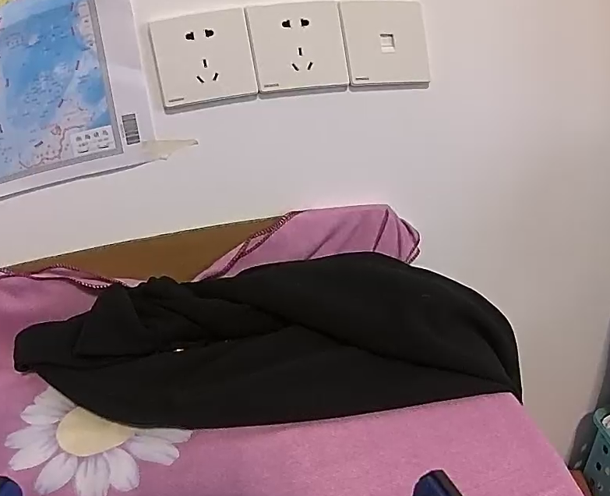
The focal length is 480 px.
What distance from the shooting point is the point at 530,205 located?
54.2 cm

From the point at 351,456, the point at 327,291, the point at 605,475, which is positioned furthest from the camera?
the point at 605,475

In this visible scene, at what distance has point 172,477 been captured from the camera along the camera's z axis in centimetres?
25.4

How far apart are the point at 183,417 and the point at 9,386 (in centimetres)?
17.4

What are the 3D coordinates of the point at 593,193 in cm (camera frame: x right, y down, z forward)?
(38.7, -8.9, 55.6)

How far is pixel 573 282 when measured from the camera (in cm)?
59.0

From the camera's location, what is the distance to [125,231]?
0.44 m

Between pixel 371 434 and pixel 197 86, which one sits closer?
pixel 371 434

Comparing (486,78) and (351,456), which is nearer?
(351,456)

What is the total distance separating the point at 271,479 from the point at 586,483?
709mm

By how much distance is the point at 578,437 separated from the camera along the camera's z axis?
697mm

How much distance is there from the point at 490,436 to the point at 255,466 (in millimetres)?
156

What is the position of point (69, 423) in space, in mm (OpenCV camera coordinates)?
(-166, 122, 294)

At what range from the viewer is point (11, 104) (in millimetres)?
370

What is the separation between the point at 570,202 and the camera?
21.78 inches

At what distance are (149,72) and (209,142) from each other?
3.38 inches

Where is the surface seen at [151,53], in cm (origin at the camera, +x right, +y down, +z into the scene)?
(-12.7, -17.9, 38.8)

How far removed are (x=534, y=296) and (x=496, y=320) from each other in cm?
23.3

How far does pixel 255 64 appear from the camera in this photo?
414mm

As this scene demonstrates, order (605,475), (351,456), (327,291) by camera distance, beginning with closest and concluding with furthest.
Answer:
(351,456)
(327,291)
(605,475)

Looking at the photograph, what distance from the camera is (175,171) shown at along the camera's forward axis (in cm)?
43.2

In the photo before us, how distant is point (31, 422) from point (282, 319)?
0.694ft

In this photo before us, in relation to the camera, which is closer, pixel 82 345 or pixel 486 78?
pixel 82 345
